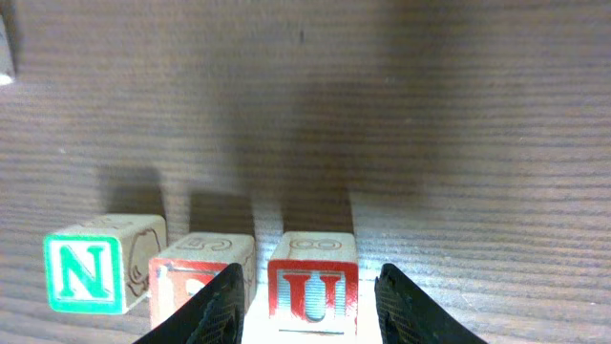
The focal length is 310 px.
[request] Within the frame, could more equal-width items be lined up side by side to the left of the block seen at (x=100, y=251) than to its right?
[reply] no
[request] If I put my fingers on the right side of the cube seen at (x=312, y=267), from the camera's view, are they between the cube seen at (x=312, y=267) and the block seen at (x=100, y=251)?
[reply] no
